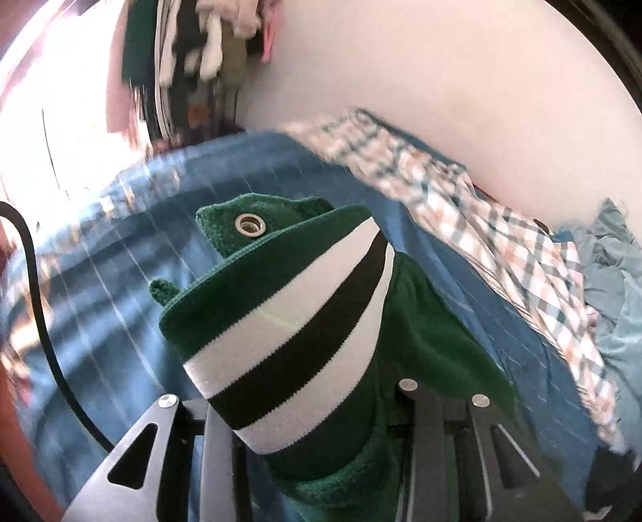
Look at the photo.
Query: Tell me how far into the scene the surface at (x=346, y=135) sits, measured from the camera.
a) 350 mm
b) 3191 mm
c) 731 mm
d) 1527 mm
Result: c
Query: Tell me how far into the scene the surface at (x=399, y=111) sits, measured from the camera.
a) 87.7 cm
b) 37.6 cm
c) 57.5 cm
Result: a
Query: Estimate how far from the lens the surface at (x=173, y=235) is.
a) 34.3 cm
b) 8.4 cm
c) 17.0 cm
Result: a
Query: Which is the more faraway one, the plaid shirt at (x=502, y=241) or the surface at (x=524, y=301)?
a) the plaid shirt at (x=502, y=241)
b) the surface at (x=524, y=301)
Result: a
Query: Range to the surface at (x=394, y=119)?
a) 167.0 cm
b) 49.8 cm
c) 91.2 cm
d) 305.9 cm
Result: c
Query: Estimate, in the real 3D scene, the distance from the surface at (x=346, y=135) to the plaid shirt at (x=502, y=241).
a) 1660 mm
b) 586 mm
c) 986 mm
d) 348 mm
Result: b
